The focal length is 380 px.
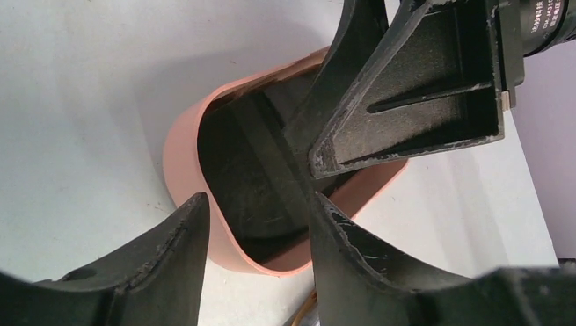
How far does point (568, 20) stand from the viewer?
182 mm

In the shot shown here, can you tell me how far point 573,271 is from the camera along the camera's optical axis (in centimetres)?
3.6

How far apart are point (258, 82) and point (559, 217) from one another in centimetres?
65.2

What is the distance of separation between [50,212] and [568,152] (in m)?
0.721

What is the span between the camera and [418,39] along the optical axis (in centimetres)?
15.8

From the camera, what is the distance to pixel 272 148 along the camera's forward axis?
229 mm

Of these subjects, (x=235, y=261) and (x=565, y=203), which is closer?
(x=235, y=261)

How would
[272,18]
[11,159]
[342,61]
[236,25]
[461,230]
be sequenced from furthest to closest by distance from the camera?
[461,230], [272,18], [236,25], [342,61], [11,159]

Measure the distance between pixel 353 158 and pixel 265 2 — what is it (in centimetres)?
16.8

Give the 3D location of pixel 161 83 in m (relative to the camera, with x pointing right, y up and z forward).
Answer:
(-0.071, 0.044, 0.206)

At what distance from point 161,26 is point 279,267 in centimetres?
15.0

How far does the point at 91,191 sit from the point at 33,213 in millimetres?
25

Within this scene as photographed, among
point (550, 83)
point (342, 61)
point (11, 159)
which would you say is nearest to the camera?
point (11, 159)

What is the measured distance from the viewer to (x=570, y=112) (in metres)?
0.611

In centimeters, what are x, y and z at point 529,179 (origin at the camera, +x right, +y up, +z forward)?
(36.2, -2.5, 59.1)

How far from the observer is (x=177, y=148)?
0.596ft

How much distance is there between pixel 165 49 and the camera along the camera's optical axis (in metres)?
0.212

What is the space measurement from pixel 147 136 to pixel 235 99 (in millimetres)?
54

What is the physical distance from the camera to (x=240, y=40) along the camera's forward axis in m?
0.252

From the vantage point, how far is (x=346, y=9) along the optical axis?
213mm

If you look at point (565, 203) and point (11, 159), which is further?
point (565, 203)

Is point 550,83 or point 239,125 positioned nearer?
point 239,125

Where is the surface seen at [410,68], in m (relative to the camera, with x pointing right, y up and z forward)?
(0.051, 0.039, 0.161)
